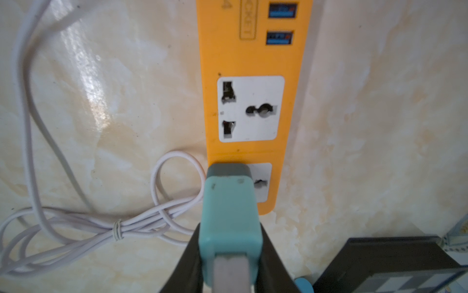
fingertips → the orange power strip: 3.8 in.
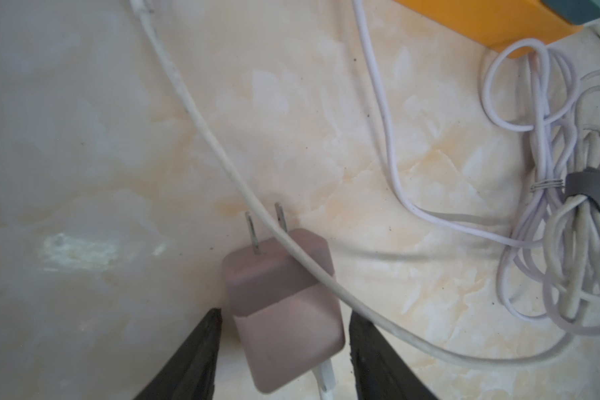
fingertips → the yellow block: 7.5 in.
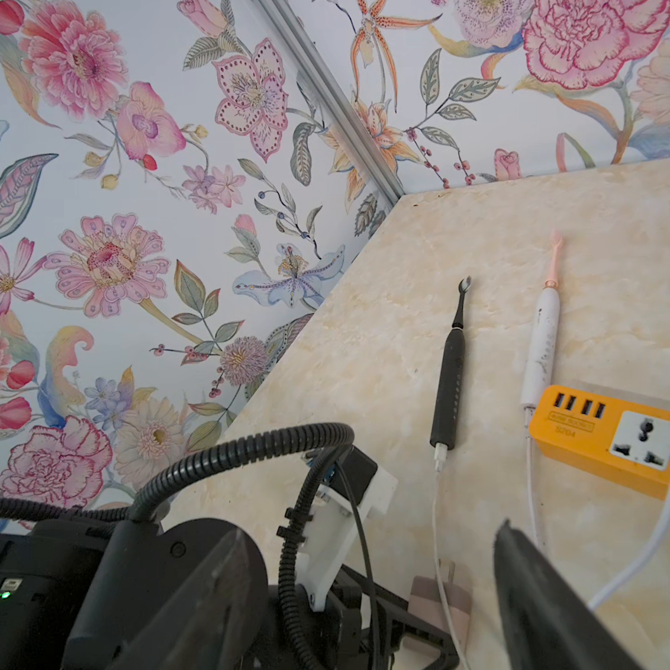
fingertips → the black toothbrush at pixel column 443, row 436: 11.9 in.
